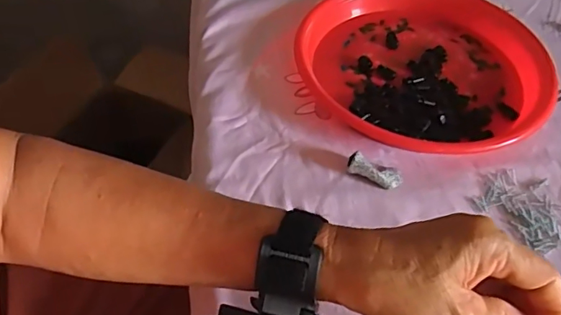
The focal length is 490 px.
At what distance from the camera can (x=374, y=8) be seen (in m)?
0.582

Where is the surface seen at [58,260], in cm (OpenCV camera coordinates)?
(-13.9, 6.4, 30.2)

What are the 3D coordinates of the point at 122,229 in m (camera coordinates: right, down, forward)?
(-0.094, 0.043, 0.290)

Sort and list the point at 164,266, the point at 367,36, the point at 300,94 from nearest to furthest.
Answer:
the point at 164,266 → the point at 300,94 → the point at 367,36

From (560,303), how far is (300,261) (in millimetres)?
142

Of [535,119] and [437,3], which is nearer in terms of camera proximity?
[535,119]

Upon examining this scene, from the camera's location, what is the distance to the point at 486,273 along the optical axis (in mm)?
268

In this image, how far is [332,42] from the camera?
55.1 cm

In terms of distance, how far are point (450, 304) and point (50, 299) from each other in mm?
311

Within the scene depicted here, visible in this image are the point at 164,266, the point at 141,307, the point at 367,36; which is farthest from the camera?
the point at 367,36

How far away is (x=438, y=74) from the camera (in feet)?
1.687

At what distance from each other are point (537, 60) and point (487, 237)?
0.316 meters

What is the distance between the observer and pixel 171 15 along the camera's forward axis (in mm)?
932

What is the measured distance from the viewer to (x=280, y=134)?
18.32 inches

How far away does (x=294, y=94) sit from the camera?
502mm

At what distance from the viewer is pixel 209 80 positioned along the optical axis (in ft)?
1.646

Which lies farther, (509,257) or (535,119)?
(535,119)

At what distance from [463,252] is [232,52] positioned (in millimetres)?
342

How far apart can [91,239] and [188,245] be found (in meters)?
0.060

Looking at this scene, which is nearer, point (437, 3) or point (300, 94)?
point (300, 94)

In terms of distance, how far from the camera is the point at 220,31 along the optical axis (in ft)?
1.794

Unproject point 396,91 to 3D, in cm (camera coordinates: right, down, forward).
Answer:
(11.6, -6.7, 50.0)

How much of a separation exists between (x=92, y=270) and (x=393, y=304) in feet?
0.611
